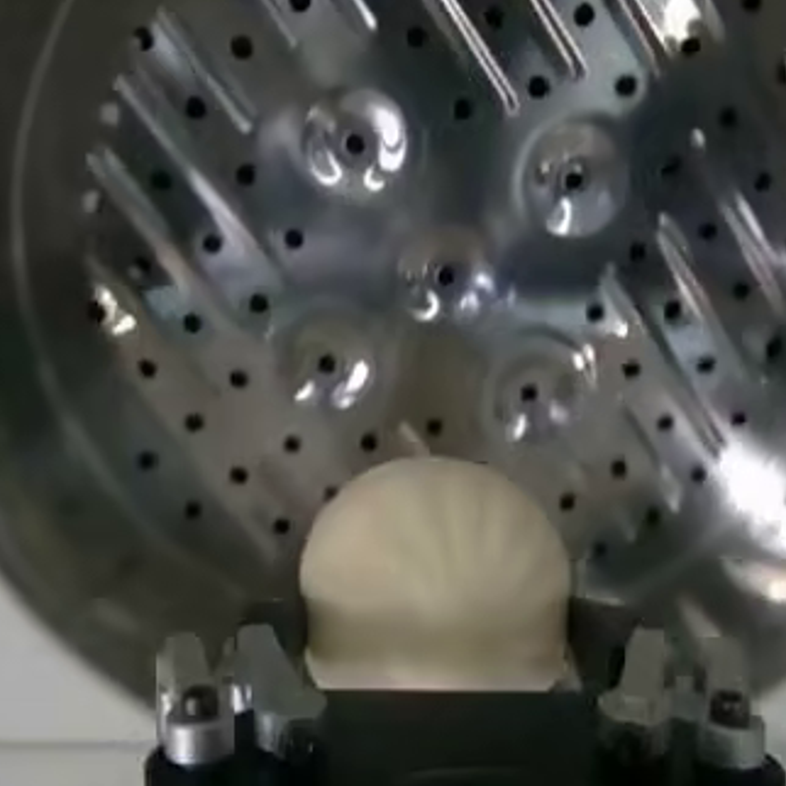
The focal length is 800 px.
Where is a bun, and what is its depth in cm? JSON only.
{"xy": [430, 572], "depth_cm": 21.8}
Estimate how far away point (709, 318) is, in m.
0.277
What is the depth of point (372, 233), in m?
0.264
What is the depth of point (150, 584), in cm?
25.6
